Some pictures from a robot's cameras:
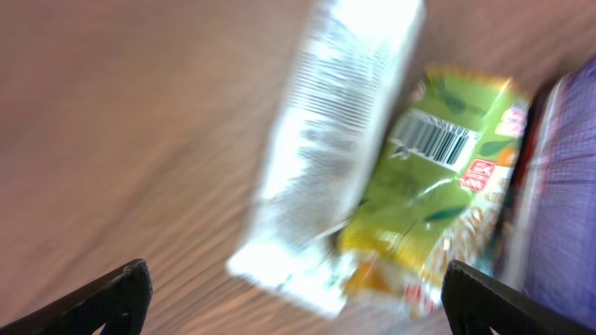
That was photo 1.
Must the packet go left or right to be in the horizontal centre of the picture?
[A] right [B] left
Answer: B
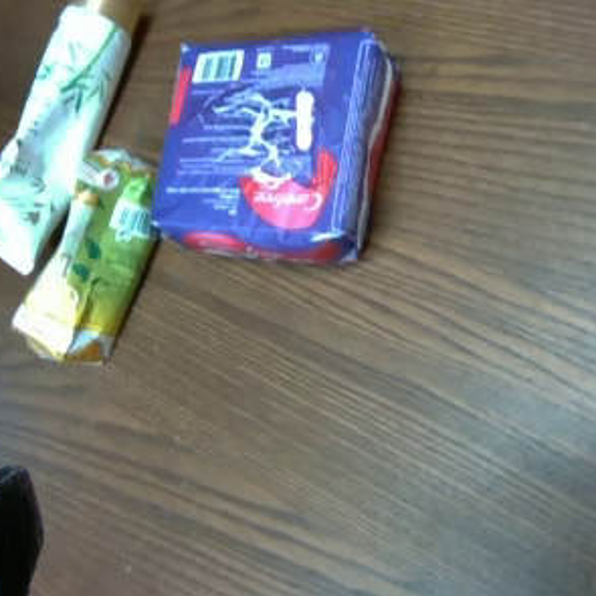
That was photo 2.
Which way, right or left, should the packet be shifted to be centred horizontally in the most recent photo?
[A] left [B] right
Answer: B
